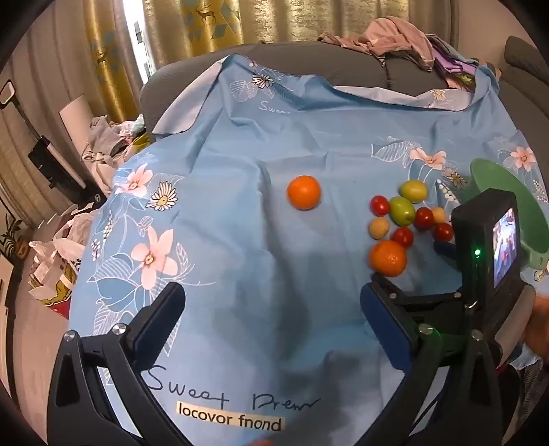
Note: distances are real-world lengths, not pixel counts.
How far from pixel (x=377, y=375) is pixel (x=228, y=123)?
~52.4 cm

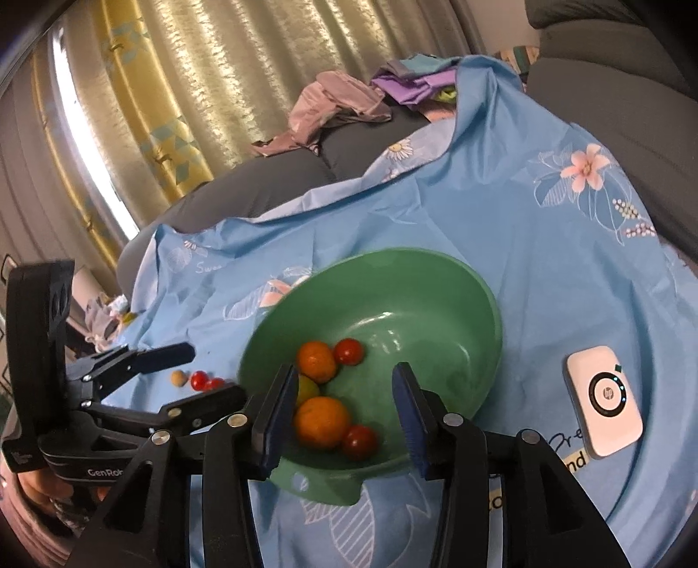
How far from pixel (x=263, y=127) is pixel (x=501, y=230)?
~95.7 cm

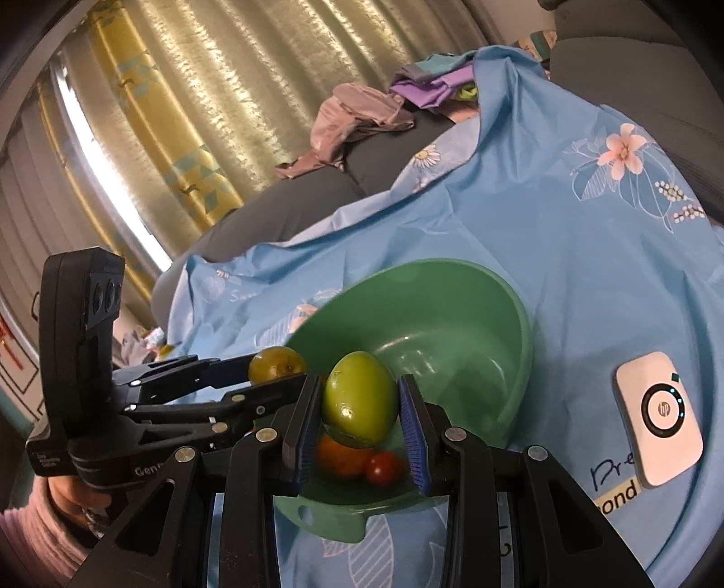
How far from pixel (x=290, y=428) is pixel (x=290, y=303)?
~42.9 cm

